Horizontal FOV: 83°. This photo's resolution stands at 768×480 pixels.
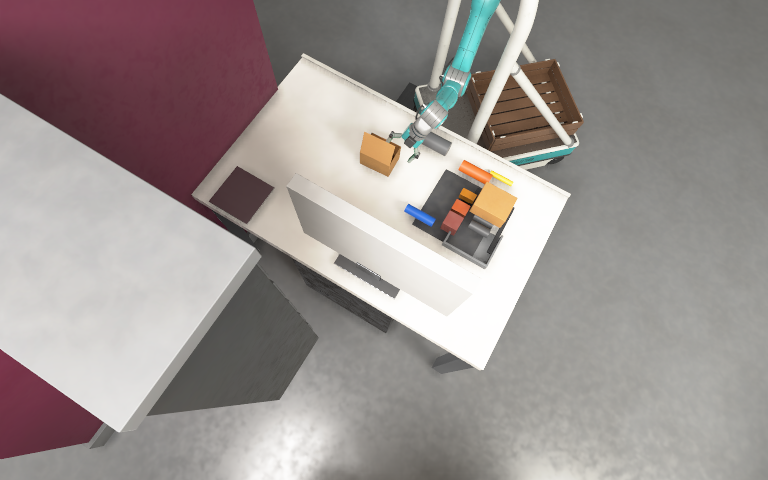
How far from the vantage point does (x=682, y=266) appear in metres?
2.498

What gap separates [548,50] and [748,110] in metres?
1.354

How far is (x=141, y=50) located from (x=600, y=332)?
2.385 meters

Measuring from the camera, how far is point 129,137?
4.160ft

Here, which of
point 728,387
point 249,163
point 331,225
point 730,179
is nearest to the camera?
point 331,225

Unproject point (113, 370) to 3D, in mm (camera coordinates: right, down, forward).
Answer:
(-320, 154, 518)

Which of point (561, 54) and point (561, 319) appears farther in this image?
point (561, 54)

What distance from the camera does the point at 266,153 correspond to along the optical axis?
1762 millimetres

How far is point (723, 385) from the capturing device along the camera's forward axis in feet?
7.522

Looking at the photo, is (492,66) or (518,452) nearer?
(518,452)

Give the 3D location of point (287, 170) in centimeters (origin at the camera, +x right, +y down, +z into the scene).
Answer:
(-38.4, -27.7, 174.2)

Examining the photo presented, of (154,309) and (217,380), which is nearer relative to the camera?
(154,309)

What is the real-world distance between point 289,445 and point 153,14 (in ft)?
6.095

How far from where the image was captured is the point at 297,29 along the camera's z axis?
292.3 cm

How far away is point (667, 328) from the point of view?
2.378m

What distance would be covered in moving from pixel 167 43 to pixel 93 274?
0.917 m

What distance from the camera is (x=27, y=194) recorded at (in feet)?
1.917

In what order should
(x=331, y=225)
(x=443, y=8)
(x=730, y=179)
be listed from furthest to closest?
(x=443, y=8), (x=730, y=179), (x=331, y=225)

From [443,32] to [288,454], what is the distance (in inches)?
85.18

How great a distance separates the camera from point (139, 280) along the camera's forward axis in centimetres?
55.4

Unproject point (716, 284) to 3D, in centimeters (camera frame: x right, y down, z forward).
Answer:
(187.9, 25.1, 247.2)

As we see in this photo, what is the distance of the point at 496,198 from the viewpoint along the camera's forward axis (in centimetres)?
161.3

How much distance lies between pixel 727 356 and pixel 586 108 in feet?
5.370
